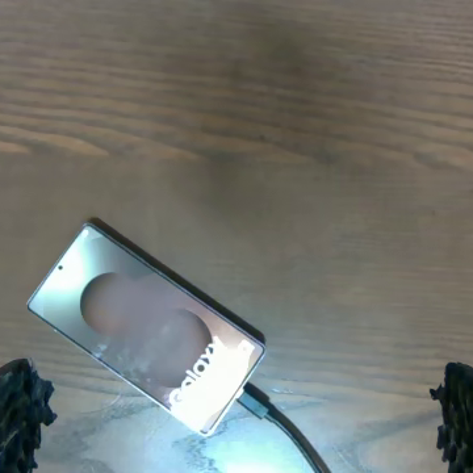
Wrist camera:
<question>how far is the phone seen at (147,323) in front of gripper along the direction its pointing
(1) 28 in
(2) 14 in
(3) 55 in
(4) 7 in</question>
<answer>4</answer>
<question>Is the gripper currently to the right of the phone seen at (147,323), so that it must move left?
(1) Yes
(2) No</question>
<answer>1</answer>
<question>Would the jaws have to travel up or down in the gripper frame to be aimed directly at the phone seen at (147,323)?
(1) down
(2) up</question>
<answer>1</answer>
